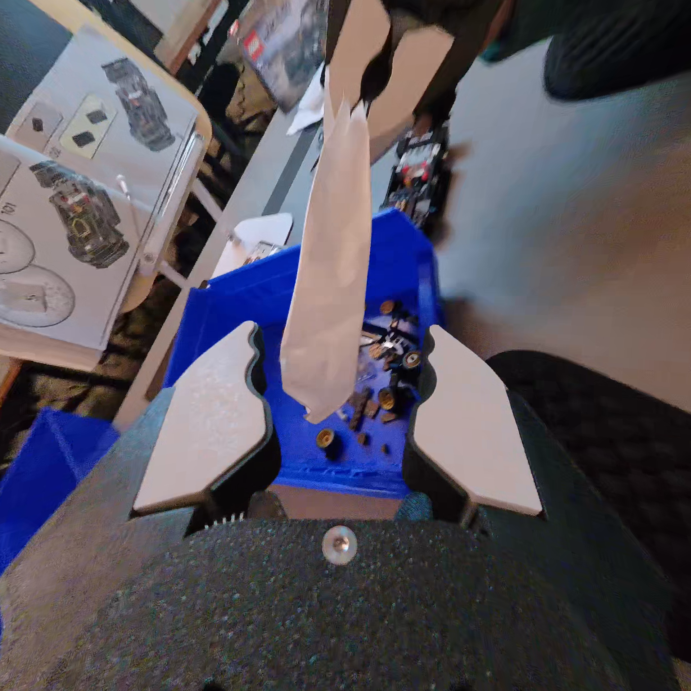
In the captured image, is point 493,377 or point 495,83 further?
point 495,83

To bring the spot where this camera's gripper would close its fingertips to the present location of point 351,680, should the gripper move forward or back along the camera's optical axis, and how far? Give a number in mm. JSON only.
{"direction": "back", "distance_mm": 107}

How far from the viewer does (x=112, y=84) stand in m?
0.336

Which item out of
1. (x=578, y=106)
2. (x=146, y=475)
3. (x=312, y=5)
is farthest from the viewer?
(x=312, y=5)

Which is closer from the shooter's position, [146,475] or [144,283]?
[146,475]

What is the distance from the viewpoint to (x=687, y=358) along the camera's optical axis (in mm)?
194

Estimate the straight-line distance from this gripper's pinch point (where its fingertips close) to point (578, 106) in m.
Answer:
0.370

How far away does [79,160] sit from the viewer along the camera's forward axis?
0.991ft

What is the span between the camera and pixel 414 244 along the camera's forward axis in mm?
269

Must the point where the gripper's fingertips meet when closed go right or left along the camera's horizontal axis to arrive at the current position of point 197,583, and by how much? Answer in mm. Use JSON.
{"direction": "left", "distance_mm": 21}

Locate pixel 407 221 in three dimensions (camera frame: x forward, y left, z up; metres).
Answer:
(0.248, -0.053, 0.106)

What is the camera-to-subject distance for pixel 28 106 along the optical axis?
0.927 feet

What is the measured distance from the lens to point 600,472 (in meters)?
0.183

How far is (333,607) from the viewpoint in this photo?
4.2 centimetres

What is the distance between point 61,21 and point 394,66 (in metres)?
0.413

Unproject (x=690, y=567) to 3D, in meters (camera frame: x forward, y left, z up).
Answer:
(0.153, -0.182, -0.117)

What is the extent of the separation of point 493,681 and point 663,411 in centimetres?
22.6

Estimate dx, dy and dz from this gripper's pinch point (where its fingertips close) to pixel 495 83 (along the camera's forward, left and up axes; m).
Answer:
(0.223, -0.191, 0.322)

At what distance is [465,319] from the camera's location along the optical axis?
0.920ft

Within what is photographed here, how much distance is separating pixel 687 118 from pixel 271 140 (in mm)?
652

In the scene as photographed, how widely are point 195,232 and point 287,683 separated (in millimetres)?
1944

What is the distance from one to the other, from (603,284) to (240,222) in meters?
0.576

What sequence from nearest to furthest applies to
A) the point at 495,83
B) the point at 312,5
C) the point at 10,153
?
the point at 10,153 → the point at 495,83 → the point at 312,5

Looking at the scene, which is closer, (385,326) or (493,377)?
(493,377)

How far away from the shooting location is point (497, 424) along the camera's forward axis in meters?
0.077

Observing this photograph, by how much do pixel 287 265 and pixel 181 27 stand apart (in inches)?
89.58

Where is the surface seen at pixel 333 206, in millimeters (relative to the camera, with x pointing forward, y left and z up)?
(141, 6, 67)
